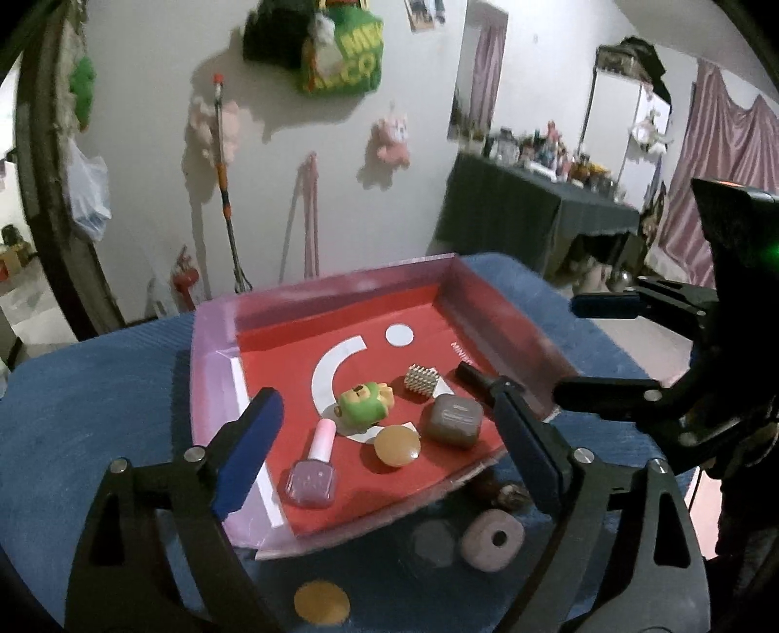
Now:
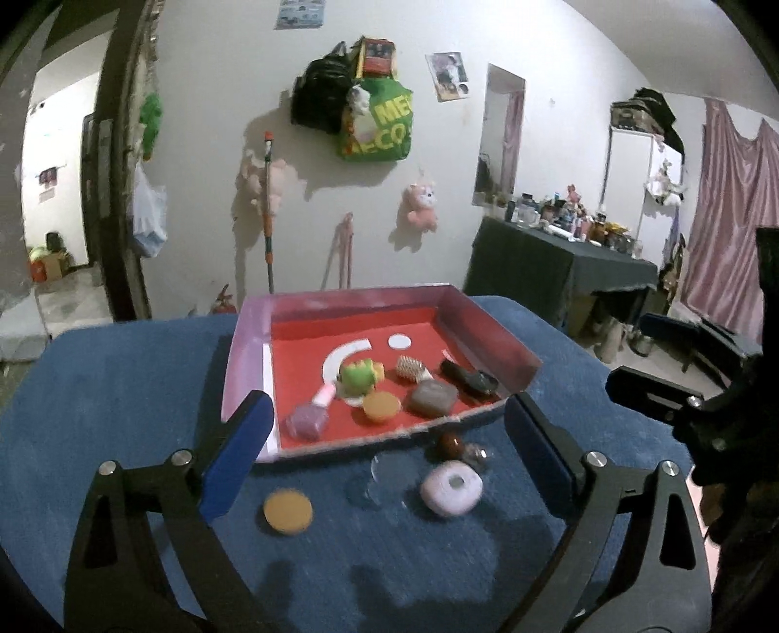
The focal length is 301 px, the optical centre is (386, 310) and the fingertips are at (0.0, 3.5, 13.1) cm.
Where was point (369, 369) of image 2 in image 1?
[376, 399]
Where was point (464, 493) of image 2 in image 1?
[509, 549]
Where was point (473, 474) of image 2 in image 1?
[515, 525]
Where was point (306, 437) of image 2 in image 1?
[314, 505]
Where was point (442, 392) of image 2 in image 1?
[467, 415]
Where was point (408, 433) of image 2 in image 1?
[442, 494]
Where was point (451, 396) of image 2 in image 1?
[477, 417]
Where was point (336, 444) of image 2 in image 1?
[360, 530]
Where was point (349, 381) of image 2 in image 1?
[352, 417]
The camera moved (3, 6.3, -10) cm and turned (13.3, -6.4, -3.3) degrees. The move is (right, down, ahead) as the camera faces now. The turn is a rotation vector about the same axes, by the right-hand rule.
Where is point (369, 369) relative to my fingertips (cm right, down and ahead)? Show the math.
Match in image 1: (376, 399)
Lens distortion: small
With the camera's turn undone = (376, 399) rotated by (-13.3, 6.4, 3.3) degrees = (403, 483)
Shift in y = 483 − 369 = 114 px
Pixels from centre = 483 − 310 = 173 px
Depth = (focal length × move down − pixels from centre × move ahead) / shift = (301 × 6.3 − 173 × (-10)) / 114 = (1896.3 − (-1730)) / 114 = 3626.3 / 114 = 31.8 cm
Right of the camera = (x − centre x) × depth / focal length = (369 − 386) × 31.8 / 301 = -1.8 cm
Down from the camera = (y − centre y) × depth / focal length = (369 − 310) × 31.8 / 301 = 6.2 cm
From the fingertips = (right, down, depth) − fingertips = (-1.8, 6.2, 31.8) − (0.0, 3.5, 13.1) = (-1.8, 2.7, 18.7) cm
Would closing now pinch that exact spot? no
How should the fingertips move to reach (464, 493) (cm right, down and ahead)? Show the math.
Match in image 1: (509, 549)
Lens distortion: too large to triangulate
Depth by eye ≈ 19.9 cm
Right of the camera ≈ 6.1 cm
Down from the camera ≈ 14.4 cm
From the fingertips = (right, down, depth) − fingertips = (6.1, 14.4, 19.9) − (0.0, 3.5, 13.1) = (6.1, 10.9, 6.8) cm
Would closing now pinch that exact spot? no
